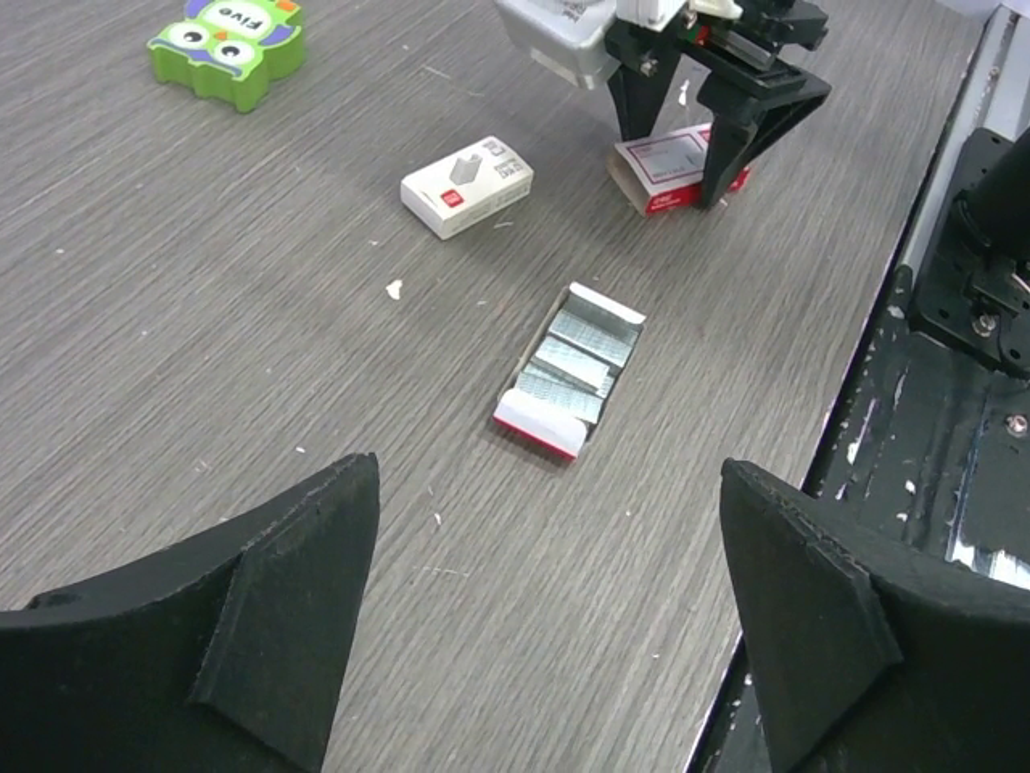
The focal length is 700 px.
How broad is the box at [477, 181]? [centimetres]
approx. 3.4 centimetres
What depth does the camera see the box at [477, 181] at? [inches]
approx. 12.5 inches
